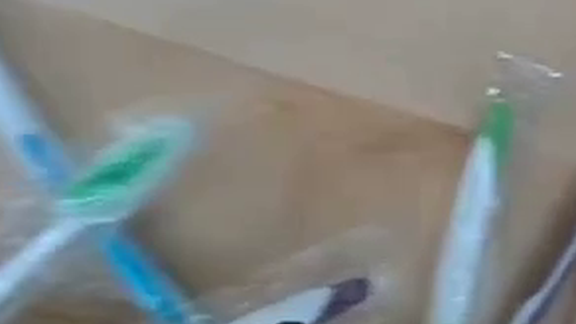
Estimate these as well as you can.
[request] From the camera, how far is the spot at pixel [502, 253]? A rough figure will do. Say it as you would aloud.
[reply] seventeen centimetres
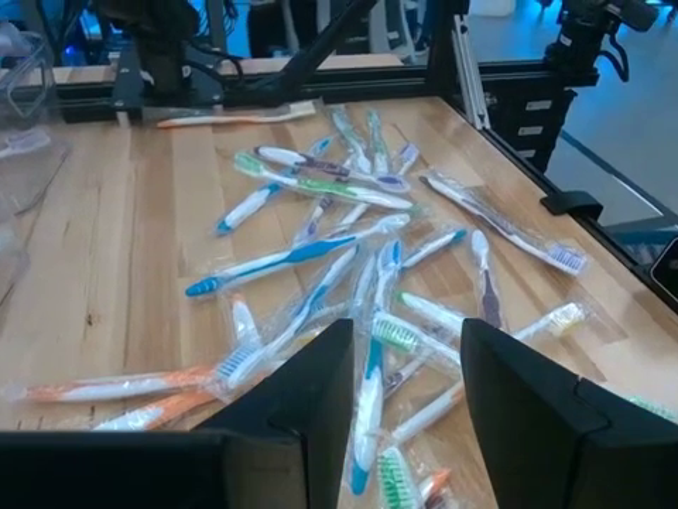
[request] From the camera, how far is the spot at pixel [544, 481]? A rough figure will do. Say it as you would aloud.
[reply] seven centimetres
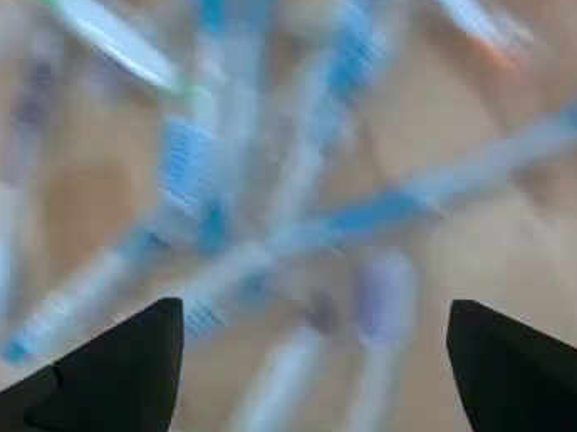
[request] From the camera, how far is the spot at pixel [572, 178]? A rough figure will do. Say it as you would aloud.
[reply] nineteen centimetres
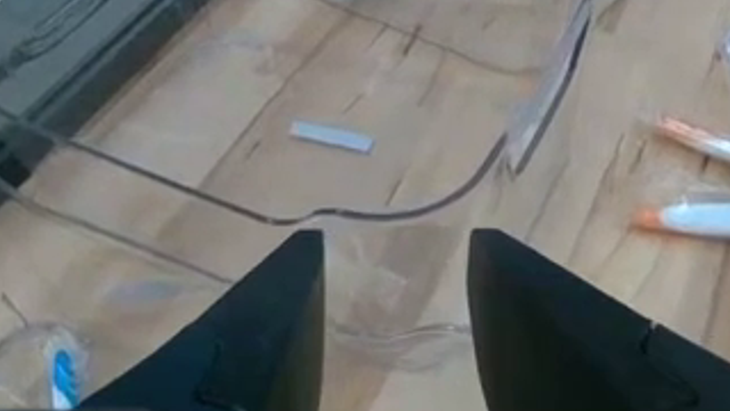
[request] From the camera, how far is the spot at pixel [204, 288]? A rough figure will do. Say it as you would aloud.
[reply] thirty-three centimetres
